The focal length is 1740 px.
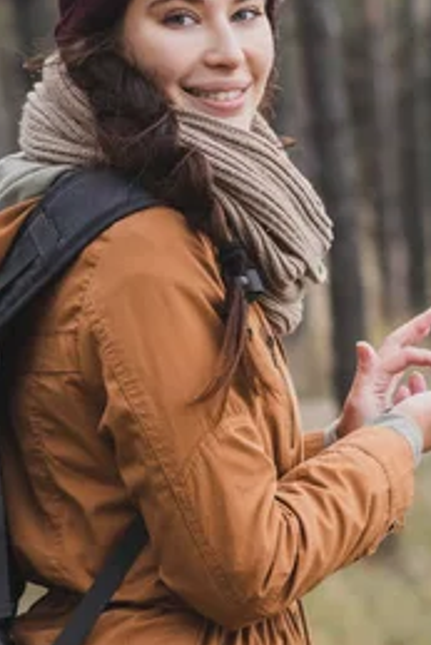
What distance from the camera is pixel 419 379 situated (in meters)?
2.56

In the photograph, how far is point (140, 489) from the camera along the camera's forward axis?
2.06 m

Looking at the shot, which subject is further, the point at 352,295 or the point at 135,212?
the point at 352,295

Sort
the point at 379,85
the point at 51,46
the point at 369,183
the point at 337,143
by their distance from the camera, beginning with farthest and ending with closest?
the point at 369,183
the point at 379,85
the point at 337,143
the point at 51,46

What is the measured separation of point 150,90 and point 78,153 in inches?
5.0

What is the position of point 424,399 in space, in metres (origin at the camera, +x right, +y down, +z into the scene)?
(0.29, 0.11, 2.41)

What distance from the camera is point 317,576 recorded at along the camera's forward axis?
2.16m

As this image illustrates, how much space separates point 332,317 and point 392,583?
1739 millimetres

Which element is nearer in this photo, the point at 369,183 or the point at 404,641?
the point at 404,641

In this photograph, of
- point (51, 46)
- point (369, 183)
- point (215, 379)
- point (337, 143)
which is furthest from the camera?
point (369, 183)

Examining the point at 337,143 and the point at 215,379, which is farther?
the point at 337,143

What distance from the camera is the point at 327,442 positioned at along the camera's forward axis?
8.54 feet

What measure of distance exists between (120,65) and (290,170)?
0.26 m

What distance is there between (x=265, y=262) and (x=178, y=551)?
1.27 ft

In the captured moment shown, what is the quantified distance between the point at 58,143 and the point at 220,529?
1.82 feet

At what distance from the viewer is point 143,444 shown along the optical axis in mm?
2029

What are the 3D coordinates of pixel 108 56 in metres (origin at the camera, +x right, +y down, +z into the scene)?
(-0.14, -0.35, 2.30)

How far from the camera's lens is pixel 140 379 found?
79.6 inches

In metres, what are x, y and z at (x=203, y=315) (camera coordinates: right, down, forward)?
(-0.01, -0.01, 2.06)

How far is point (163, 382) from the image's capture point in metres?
2.02

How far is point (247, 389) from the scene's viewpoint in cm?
212

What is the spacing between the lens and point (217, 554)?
2.05 m

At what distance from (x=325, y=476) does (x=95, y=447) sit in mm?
294
